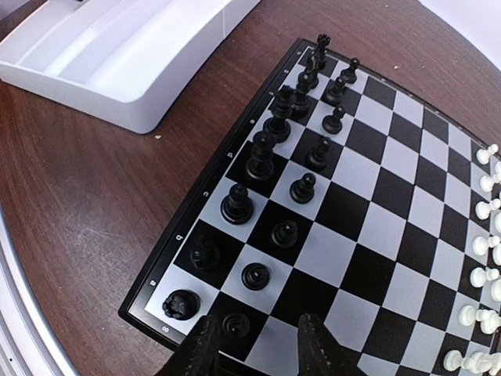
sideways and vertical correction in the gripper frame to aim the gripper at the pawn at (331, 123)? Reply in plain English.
The alignment correction needed for the pawn at (331, 123) in the gripper's frame is 5.3 cm right and 5.5 cm up.
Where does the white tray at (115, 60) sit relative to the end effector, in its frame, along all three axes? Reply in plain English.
Expressed in the hand's own frame, the displacement to the white tray at (115, 60) is 14.3 cm left, 11.4 cm up and 19.3 cm forward.
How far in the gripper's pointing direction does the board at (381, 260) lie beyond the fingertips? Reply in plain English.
The axial distance from the jaws to the board is 6.0 cm.
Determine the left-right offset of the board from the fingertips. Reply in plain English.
Lining my fingers up with the board takes a sideways move of 8.0 cm right.
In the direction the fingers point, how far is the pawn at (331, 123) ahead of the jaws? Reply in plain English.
The remaining forward travel before the fingers are even with the pawn at (331, 123) is 12.3 cm.
